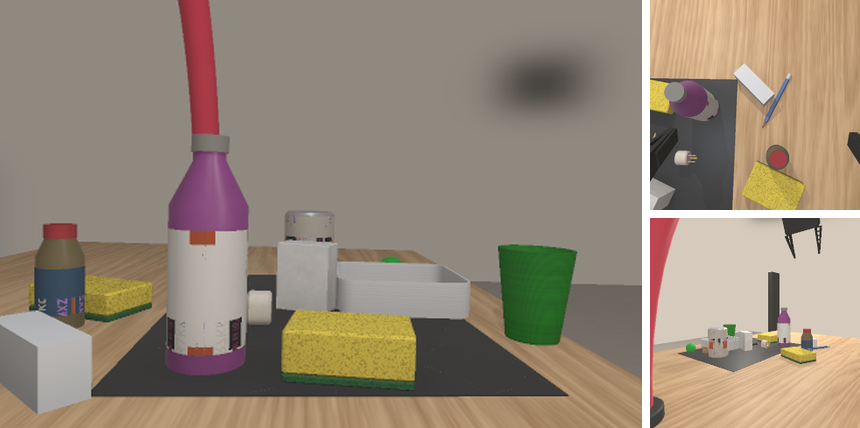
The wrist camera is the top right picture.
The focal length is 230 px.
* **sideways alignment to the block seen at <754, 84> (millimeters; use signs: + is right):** -22
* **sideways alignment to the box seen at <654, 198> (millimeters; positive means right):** -198
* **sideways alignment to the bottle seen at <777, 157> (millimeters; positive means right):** 23
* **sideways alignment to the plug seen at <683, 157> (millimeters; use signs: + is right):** -165
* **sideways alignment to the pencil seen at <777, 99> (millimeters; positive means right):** 29
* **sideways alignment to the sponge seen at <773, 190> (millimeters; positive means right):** 20
